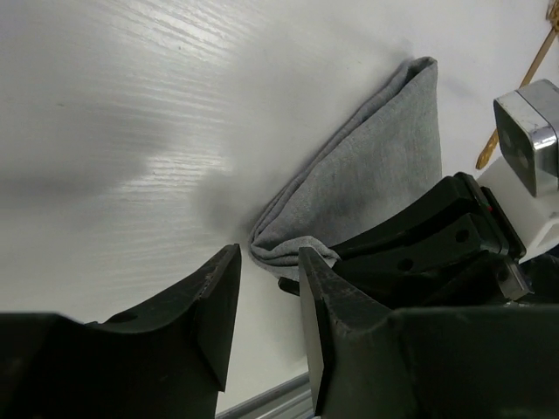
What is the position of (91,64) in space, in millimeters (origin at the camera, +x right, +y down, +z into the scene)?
(-75, -59, 133)

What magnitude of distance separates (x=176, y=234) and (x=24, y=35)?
11.0 cm

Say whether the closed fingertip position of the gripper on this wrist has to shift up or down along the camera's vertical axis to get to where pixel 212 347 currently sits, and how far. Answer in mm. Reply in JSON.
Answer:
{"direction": "down", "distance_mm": 24}

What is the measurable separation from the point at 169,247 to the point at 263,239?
0.196ft

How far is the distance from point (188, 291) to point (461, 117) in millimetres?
357

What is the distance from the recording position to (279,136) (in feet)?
0.689

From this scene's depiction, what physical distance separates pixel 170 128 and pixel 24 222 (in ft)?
0.243

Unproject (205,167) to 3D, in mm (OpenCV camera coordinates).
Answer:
(-42, -26, 186)

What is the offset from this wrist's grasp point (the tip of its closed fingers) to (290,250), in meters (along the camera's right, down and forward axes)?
(0.011, 0.005, 0.052)

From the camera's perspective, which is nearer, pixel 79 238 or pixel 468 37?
pixel 79 238

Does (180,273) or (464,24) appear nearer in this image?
(180,273)

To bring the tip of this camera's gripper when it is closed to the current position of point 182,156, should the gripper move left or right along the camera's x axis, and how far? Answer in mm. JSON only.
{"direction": "left", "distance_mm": 45}

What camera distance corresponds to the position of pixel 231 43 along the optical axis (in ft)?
0.540

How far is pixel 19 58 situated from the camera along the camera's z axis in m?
0.119

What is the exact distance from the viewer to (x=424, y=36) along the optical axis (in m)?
0.256

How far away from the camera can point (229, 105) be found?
0.179m

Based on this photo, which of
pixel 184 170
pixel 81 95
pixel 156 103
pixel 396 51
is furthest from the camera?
pixel 396 51

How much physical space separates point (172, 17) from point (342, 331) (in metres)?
0.145

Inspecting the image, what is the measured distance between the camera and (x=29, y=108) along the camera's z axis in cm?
12.7

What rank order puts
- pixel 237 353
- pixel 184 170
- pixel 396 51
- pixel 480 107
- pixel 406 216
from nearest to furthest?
pixel 184 170, pixel 406 216, pixel 396 51, pixel 237 353, pixel 480 107

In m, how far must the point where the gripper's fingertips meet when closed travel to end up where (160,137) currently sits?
0.076

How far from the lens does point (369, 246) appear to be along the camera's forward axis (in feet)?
0.678

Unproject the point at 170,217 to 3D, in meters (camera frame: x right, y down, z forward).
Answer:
(-0.061, 0.002, 0.187)

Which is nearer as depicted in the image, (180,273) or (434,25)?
(180,273)

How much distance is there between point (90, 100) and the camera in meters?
0.138

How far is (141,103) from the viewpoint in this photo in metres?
0.151

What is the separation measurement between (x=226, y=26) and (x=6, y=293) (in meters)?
0.157
